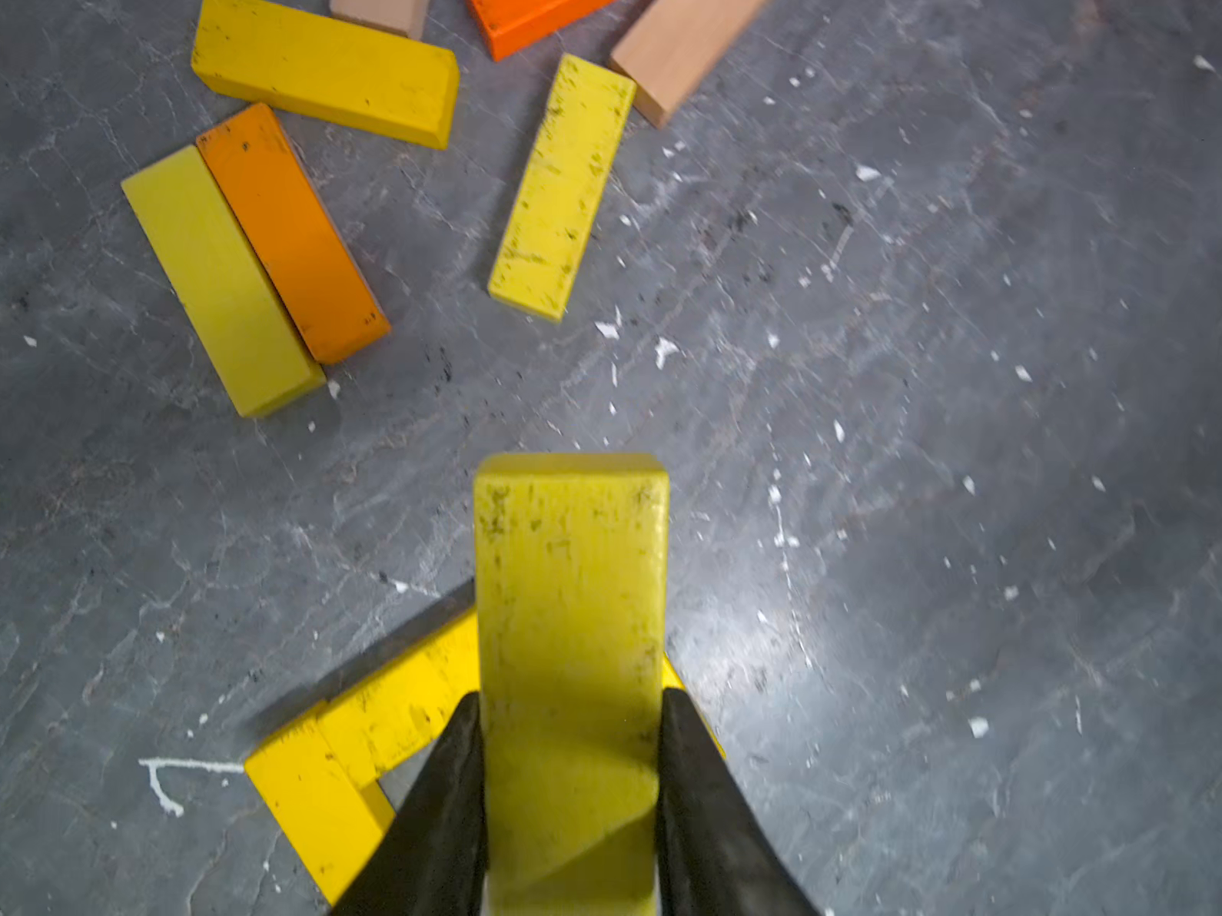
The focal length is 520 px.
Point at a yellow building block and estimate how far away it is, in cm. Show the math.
Location: (328, 68)
Opposite edges: (197, 35), (455, 101)
Size in the image = √((455 - 197)² + (101 - 35)²) = 266 px
True size ≈ 9.3 cm
Depth = focal length × true size / size in the image = 520 × 9.3 / 266 = 18.2 cm
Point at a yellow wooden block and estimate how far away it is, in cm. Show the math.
Location: (333, 821)
Opposite edges: (283, 831), (355, 785)
Size in the image = √((355 - 283)² + (831 - 785)²) = 85 px
True size ≈ 3.0 cm
Depth = focal length × true size / size in the image = 520 × 3.0 / 85 = 18.4 cm
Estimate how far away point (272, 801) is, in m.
0.189
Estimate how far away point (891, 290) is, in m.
0.215
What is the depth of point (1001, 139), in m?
0.217
